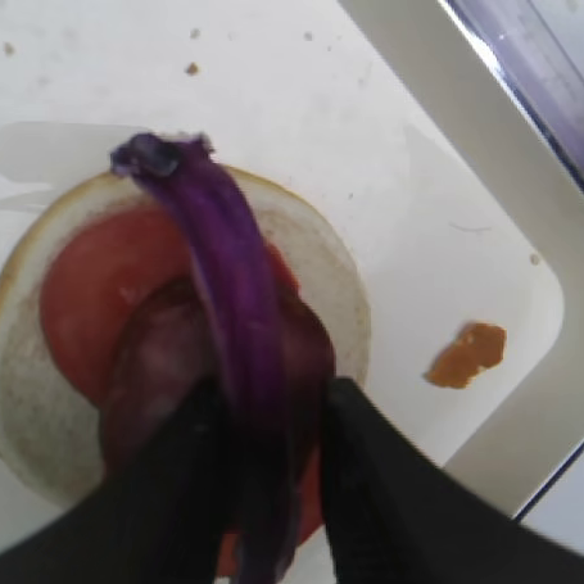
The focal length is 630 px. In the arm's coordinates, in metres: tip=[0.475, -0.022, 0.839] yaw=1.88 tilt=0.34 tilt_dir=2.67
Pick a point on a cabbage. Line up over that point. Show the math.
Cabbage: pixel (234, 321)
Going straight down, the gripper lands at: (277, 423)
Offset right in the picture ≈ -0.011 m
Offset up in the picture ≈ 0.024 m
Picture right, in the arm's axes = (cos(yaw), sin(yaw)) = (cos(1.88), sin(1.88)) = (-0.304, 0.953)
Picture up, in the arm's axes = (-sin(yaw), cos(yaw)) = (-0.953, -0.304)
Move = offset right · picture right + offset up · picture up = -0.011 · (-0.304, 0.953) + 0.024 · (-0.953, -0.304) = (-0.020, -0.018) m
New position = tip + move = (0.475, -0.022) + (-0.020, -0.018) = (0.455, -0.040) m
Length of the move = √((-0.020)² + (-0.018)²) = 0.027 m
Already lined up (within 0.02 m)? 0.027 ≥ 0.02, so no
